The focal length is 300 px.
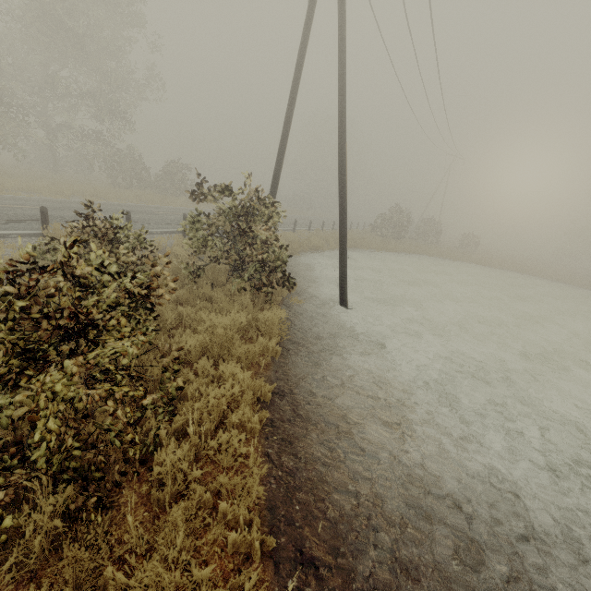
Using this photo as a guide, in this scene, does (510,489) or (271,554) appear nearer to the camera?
(271,554)

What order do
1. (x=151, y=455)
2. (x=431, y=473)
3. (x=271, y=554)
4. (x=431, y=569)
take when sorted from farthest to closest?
1. (x=431, y=473)
2. (x=151, y=455)
3. (x=431, y=569)
4. (x=271, y=554)

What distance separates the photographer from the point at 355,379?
583 cm

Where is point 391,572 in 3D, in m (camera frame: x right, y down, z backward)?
(0.91, 2.64, -2.82)

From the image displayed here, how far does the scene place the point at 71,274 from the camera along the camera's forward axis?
2.57 meters

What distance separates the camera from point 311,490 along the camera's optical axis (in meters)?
3.42

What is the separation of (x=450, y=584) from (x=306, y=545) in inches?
56.3

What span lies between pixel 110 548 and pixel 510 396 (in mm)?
7593

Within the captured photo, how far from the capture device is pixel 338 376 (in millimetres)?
5805

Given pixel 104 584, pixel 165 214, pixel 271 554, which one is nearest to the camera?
pixel 104 584

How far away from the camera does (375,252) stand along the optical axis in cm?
2297

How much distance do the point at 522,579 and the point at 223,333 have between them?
15.6ft

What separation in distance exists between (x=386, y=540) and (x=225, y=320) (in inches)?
157

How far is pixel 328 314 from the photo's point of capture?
880cm

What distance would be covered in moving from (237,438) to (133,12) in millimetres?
28625

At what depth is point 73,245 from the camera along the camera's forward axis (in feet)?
7.47

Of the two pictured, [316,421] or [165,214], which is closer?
[316,421]

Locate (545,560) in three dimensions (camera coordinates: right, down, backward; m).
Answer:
(2.77, 2.94, -3.28)

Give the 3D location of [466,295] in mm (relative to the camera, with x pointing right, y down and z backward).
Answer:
(9162, -25, -15805)

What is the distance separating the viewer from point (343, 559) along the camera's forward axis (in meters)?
2.83

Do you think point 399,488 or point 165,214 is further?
point 165,214

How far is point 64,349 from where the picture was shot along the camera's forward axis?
97.0 inches
